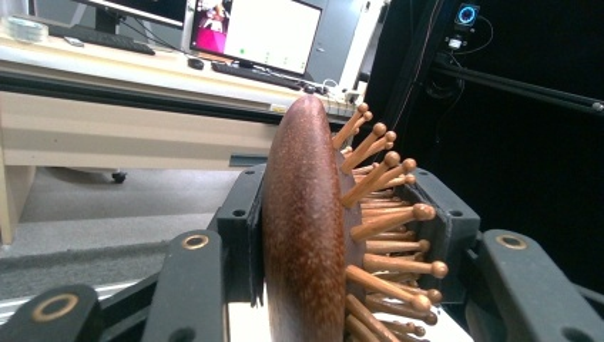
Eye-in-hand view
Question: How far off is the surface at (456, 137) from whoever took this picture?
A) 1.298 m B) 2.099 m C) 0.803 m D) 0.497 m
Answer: A

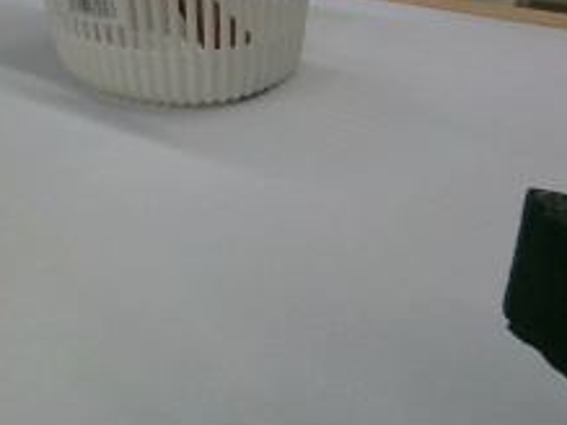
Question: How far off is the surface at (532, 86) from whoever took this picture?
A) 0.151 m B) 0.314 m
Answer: B

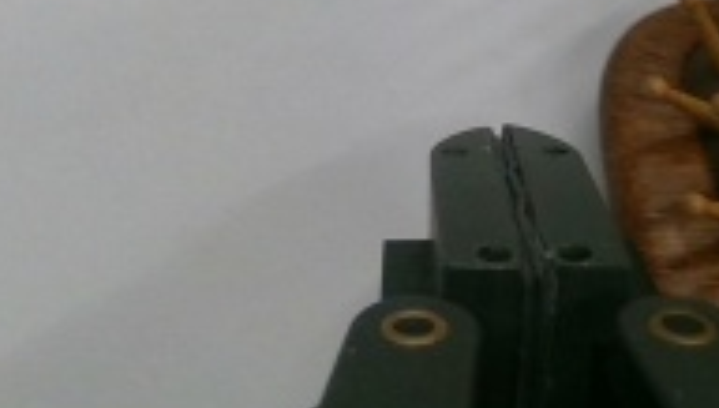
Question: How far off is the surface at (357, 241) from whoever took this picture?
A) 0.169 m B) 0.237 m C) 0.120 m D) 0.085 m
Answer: C

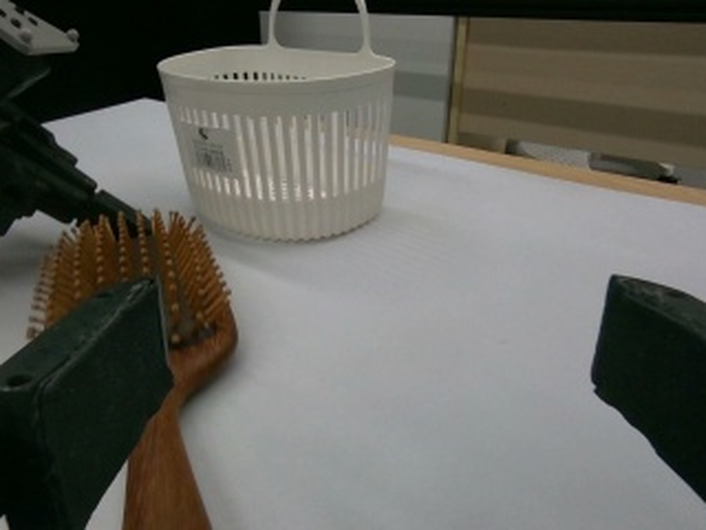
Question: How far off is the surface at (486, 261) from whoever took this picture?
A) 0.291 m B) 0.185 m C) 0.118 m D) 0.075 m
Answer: A

